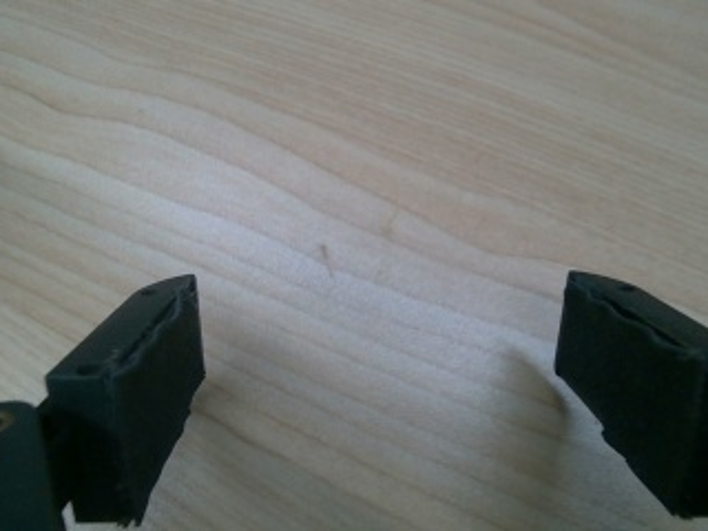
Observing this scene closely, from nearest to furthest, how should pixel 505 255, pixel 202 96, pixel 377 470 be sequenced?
pixel 377 470
pixel 505 255
pixel 202 96

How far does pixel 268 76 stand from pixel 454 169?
2.67 inches

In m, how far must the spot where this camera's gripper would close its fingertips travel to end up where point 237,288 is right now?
0.03

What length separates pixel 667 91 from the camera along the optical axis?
156 mm

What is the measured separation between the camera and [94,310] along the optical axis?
11.1 centimetres

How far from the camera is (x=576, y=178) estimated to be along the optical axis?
0.14 m

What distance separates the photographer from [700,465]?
0.06 metres

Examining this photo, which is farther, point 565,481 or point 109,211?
point 109,211

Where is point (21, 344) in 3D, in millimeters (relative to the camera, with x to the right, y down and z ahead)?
(-76, 18, 106)

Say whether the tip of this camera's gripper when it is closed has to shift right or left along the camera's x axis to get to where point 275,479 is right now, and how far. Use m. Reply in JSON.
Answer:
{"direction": "left", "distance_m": 0.021}

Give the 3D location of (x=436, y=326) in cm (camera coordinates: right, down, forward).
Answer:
(1.9, 1.4, 11.3)

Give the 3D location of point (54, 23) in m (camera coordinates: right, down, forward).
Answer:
(-0.106, -0.086, 0.165)

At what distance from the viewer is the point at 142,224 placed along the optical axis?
124 mm

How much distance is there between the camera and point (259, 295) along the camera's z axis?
11.5 centimetres

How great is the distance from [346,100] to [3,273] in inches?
4.15

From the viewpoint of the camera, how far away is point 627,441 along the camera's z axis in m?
0.07

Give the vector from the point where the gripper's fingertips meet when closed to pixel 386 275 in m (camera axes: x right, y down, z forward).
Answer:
(0.003, -0.004, 0.007)

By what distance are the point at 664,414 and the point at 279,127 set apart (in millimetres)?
117

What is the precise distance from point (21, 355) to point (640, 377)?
121 mm

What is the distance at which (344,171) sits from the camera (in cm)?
13.5

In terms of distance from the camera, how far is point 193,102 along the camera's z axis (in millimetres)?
147

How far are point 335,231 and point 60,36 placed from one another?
12.5cm

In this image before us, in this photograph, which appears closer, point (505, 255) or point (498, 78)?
point (505, 255)

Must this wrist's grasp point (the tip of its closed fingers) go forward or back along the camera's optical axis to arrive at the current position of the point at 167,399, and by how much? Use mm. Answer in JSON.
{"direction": "back", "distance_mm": 40}

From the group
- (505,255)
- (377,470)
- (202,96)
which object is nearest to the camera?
(377,470)

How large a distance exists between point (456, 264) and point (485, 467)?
0.05 metres

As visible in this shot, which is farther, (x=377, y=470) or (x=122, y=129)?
(x=122, y=129)
